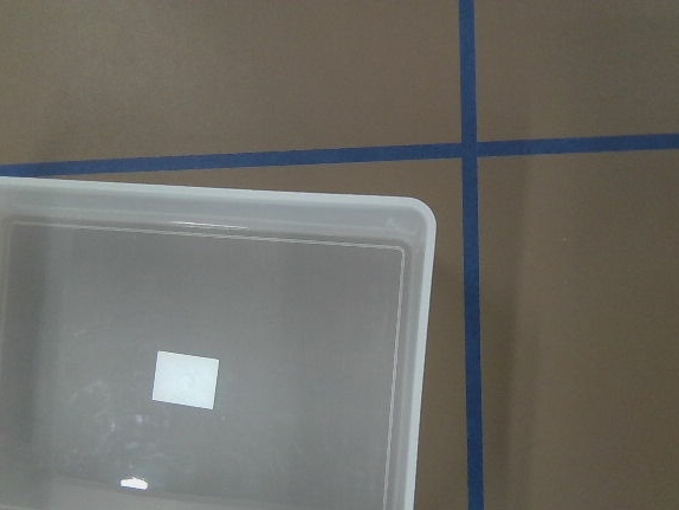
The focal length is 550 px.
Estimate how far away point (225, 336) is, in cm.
38.4
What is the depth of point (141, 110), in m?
0.394
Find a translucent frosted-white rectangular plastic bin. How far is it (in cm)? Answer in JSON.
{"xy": [195, 357], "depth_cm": 38.6}
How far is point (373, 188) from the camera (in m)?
0.374
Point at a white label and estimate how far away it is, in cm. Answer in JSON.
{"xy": [185, 378], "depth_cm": 38.7}
